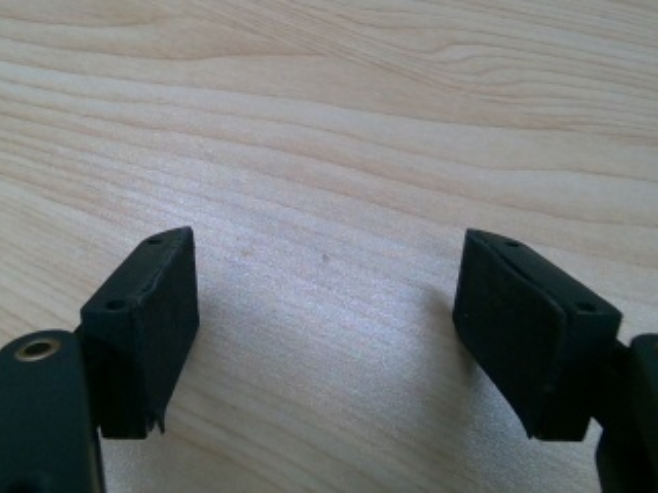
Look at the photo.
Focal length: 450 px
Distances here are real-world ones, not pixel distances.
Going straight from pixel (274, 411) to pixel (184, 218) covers 6 centimetres.
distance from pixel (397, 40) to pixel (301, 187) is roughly 7 centimetres
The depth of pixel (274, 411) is 10 centimetres.
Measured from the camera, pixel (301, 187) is 12 centimetres away.
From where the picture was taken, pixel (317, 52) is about 15 centimetres away.
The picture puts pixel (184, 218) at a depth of 12 centimetres.
